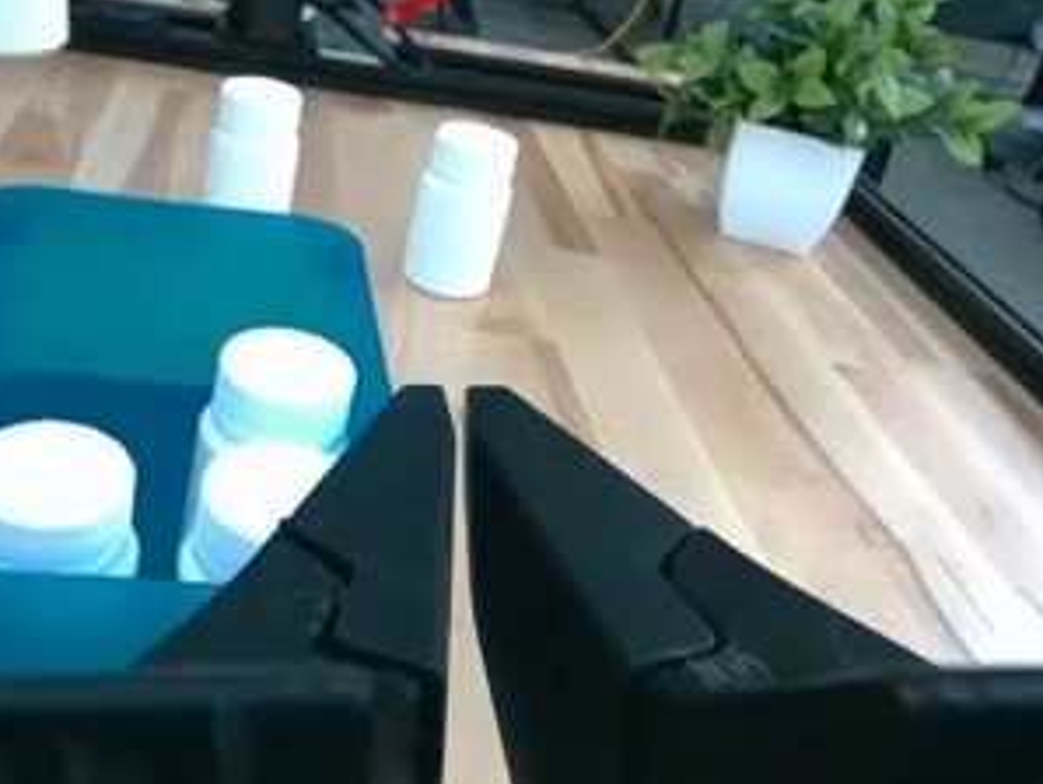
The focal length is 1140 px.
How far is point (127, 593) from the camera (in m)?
0.209
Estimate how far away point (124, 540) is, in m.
0.234
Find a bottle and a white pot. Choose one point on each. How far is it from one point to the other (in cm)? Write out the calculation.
Bottle: pixel (460, 218), depth ~ 48.5 cm
White pot: pixel (785, 176), depth ~ 58.7 cm
Offset in the image plane ~ 17.8 cm
Depth offset = 58.7 - 48.5 = 10.2 cm
Distance = sqrt(offset in the image plane**2 + depth offset**2) = sqrt(17.8**2 + 10.2**2) = 20.5 cm
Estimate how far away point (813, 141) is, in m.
0.571
